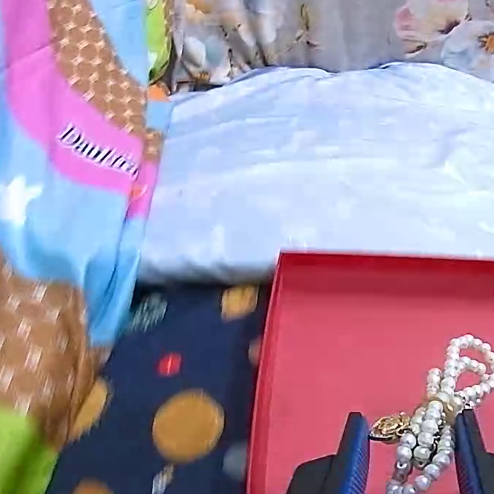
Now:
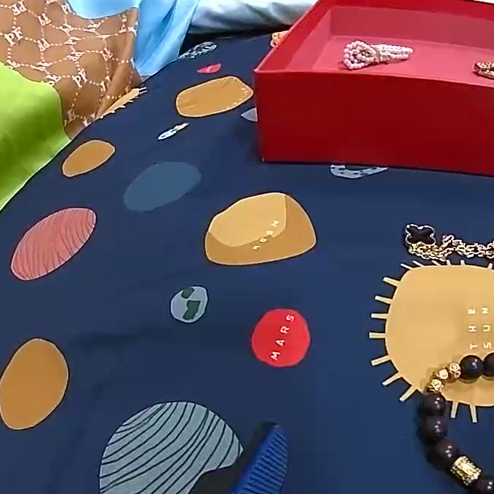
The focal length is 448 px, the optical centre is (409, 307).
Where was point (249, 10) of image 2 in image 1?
[193, 271]
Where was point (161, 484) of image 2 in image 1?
out of view
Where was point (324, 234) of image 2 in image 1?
out of view
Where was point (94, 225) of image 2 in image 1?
out of view
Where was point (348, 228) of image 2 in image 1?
out of view
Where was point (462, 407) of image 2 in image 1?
out of view
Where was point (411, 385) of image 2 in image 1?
out of view
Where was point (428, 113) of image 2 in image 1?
out of view
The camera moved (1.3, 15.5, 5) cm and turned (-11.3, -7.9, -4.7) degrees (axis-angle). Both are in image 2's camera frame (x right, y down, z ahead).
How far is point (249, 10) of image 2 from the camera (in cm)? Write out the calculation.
Match in image 1: (193, 271)
Lens distortion: too large to triangulate
Depth by eye ≈ 33.5 cm
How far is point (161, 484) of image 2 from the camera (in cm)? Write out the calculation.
Match in image 1: out of view, so can't triangulate
Depth by eye ≈ 10.6 cm
